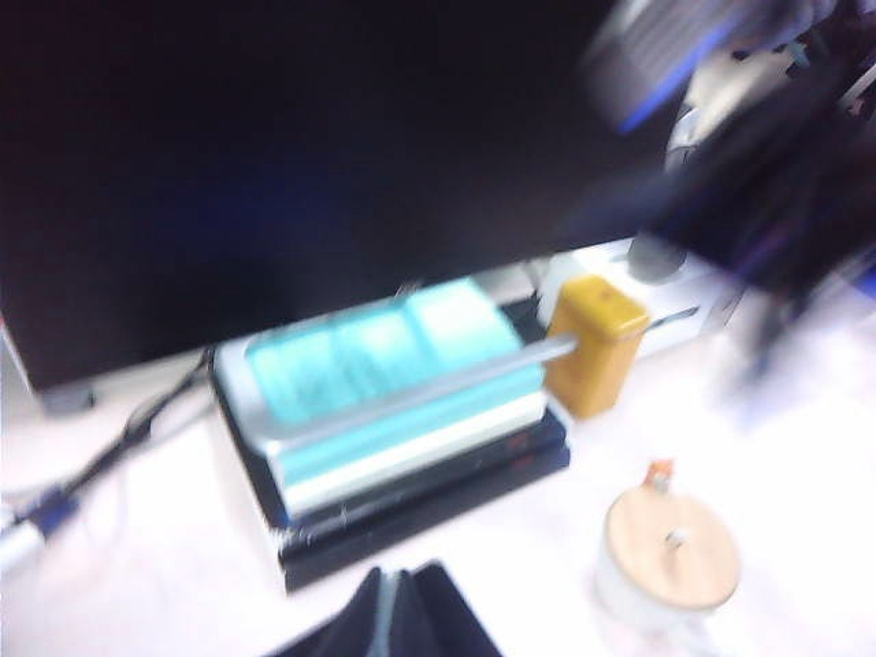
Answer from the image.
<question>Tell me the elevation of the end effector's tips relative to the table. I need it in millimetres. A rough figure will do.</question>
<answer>roughly 416mm</answer>
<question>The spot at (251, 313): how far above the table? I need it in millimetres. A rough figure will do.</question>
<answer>roughly 208mm</answer>
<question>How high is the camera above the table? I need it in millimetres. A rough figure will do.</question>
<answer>roughly 509mm</answer>
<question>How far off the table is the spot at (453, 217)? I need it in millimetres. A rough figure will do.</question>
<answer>roughly 252mm</answer>
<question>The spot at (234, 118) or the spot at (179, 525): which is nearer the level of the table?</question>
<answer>the spot at (179, 525)</answer>
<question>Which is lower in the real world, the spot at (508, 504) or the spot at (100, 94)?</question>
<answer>the spot at (508, 504)</answer>
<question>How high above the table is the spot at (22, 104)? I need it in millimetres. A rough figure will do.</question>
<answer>roughly 373mm</answer>
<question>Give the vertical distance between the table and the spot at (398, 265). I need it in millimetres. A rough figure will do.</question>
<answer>roughly 219mm</answer>
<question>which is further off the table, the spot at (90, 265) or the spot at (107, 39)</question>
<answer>the spot at (107, 39)</answer>
